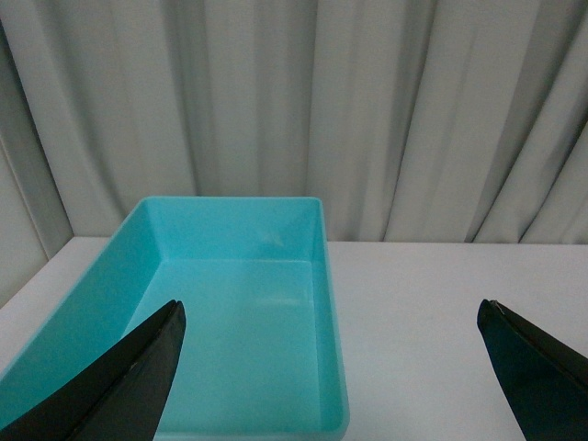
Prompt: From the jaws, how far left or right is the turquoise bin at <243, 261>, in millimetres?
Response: Should be 80mm to the left.

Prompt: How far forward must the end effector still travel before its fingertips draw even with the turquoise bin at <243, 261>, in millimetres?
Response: About 358mm, forward only.

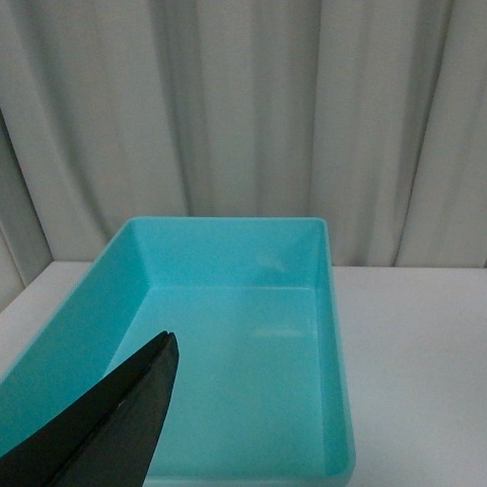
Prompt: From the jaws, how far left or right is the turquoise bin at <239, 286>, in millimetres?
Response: Should be 83mm to the left.

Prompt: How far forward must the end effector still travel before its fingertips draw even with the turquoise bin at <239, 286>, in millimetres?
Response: About 360mm, forward only.

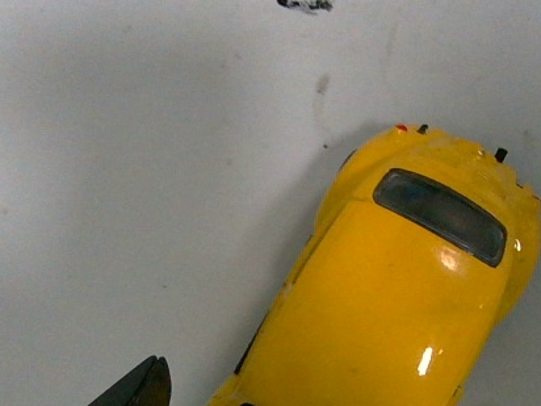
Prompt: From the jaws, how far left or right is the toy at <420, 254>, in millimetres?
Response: Should be 7mm to the right.

